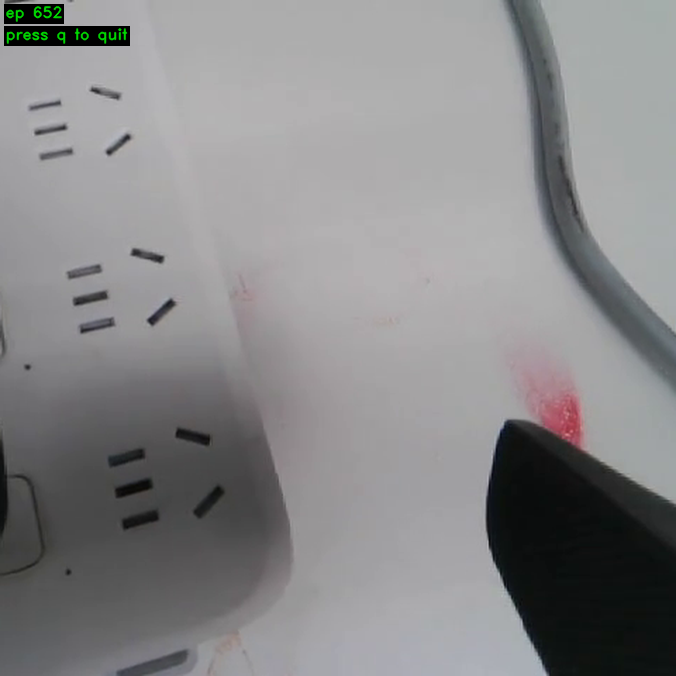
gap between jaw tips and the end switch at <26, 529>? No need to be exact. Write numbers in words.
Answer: two inches
